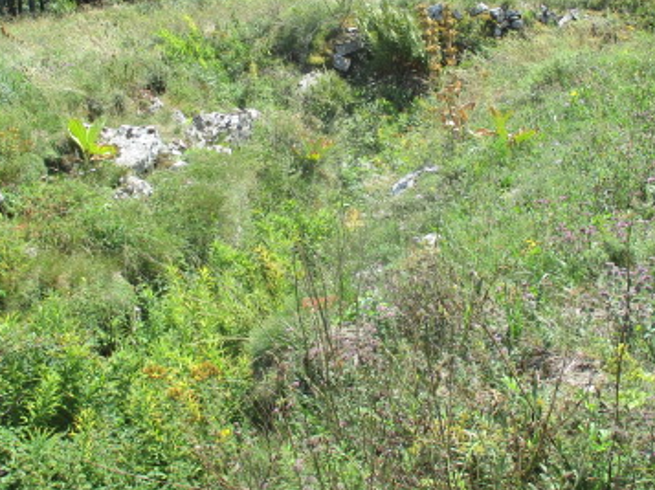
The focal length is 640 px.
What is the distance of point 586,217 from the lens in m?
4.36

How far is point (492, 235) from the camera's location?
14.8 feet

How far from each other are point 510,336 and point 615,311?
0.51 metres

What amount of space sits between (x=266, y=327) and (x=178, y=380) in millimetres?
770

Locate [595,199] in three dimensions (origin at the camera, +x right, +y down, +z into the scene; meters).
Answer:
(1.90, -0.34, 4.67)

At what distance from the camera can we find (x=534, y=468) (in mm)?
2748

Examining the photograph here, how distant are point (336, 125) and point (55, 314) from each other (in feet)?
19.5

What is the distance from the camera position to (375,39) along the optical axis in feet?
35.3

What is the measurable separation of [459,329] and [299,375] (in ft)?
3.63

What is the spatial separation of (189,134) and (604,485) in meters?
6.95

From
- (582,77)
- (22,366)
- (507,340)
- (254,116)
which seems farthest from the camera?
(254,116)

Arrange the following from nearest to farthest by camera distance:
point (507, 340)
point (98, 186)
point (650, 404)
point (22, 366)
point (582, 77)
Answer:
point (650, 404) → point (507, 340) → point (22, 366) → point (98, 186) → point (582, 77)

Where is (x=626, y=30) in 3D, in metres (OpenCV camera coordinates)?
(4.72, -3.41, 10.08)

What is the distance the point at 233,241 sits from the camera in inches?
251

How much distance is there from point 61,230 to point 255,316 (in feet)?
6.86

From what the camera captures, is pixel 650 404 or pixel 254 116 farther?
pixel 254 116

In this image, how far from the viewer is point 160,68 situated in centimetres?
951

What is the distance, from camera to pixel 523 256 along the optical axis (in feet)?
13.4

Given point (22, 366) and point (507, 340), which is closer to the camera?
point (507, 340)

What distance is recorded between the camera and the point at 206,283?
5414 mm

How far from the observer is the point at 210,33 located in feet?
37.9

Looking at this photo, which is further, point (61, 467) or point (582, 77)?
point (582, 77)

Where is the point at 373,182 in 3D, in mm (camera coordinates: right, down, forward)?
(532, -751, 7564)
